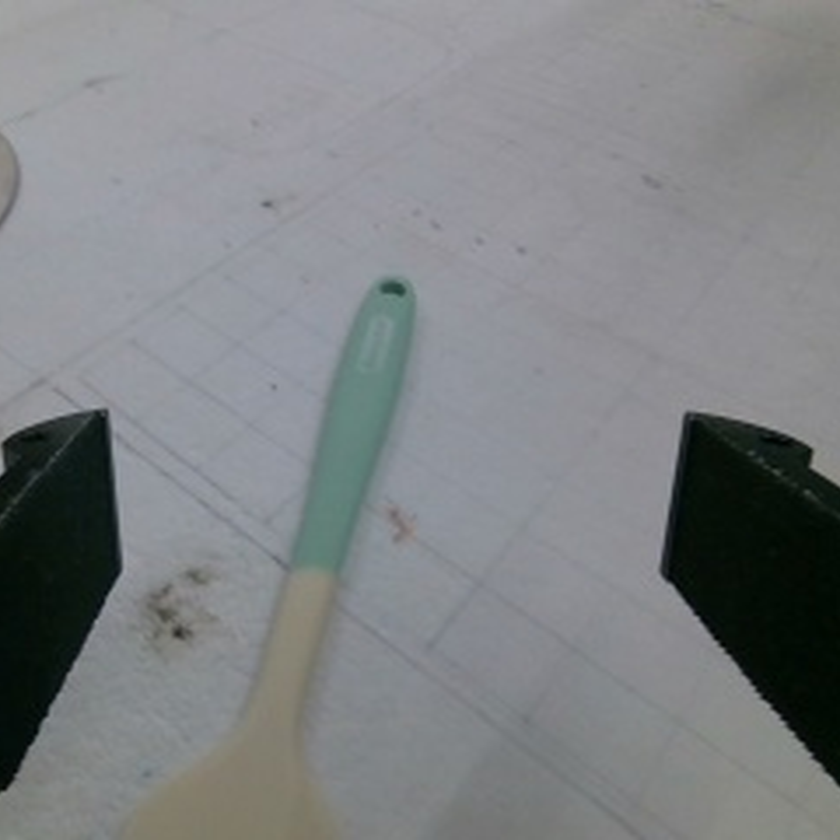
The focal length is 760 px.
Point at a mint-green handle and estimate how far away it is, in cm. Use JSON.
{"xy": [376, 348], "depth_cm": 22.2}
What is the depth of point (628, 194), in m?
0.284
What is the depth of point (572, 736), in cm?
15.1
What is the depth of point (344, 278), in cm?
24.4
